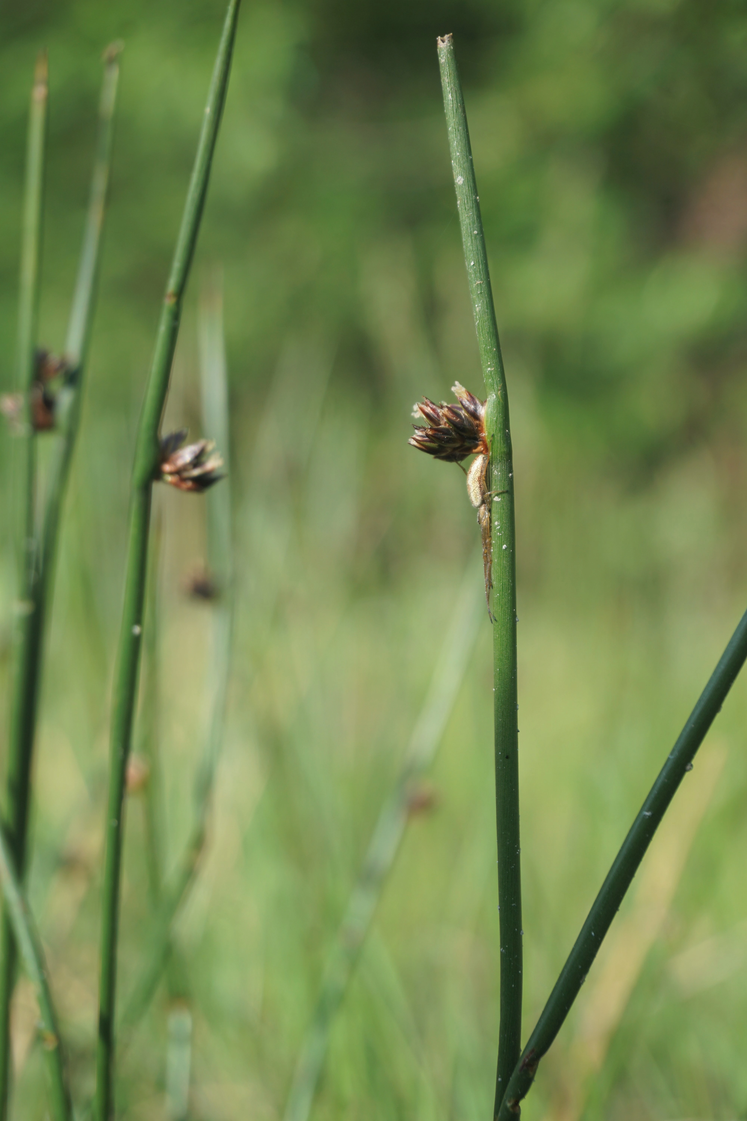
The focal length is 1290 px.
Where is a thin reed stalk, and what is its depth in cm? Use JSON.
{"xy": [142, 557], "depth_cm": 18.4}
